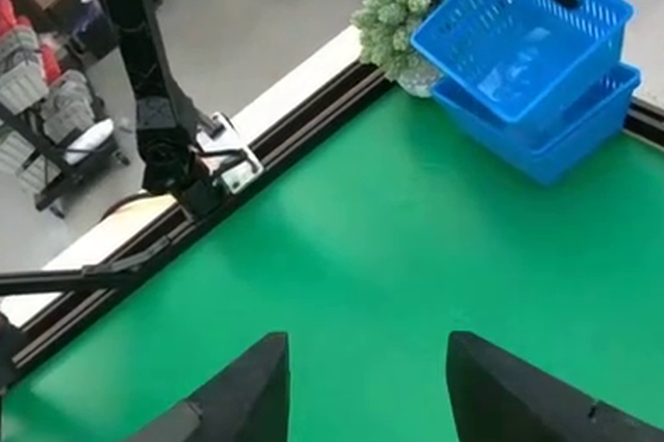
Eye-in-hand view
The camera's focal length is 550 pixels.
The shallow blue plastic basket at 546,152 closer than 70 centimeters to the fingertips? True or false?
True.
